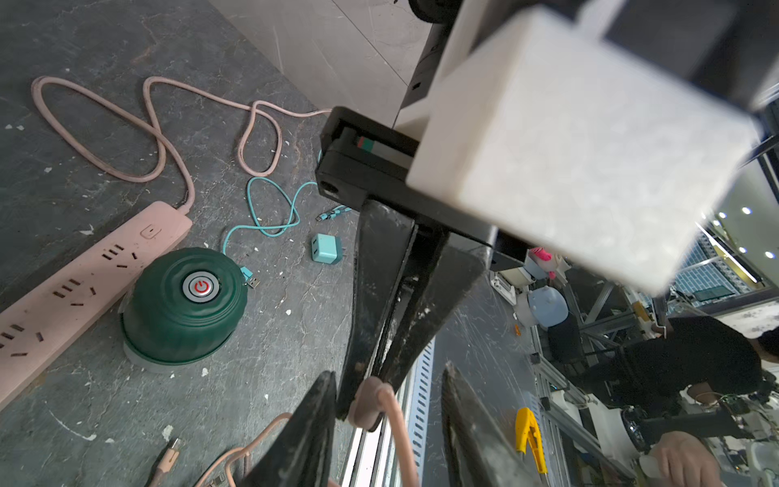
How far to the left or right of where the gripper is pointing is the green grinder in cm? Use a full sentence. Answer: Seen from the wrist camera, the green grinder is offset from the fingertips by 15.8 cm to the left.
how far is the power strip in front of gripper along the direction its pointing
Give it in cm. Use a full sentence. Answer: The approach depth from the fingertips to the power strip is about 13.9 cm.
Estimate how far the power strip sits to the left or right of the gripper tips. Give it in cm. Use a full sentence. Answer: The off-center distance of the power strip from the gripper centerline is 27.3 cm to the left.
